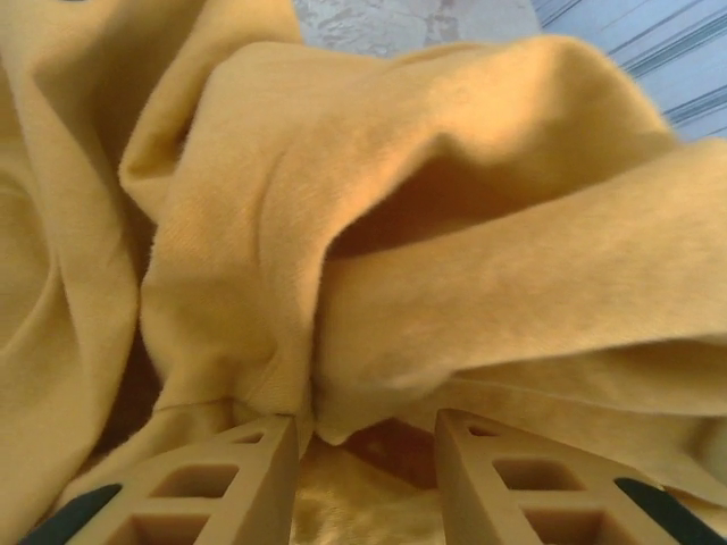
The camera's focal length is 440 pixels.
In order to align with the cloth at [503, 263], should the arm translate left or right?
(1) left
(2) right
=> 2
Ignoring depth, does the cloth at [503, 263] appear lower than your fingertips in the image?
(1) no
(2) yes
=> 1
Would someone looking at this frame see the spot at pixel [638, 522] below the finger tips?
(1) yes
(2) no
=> 1
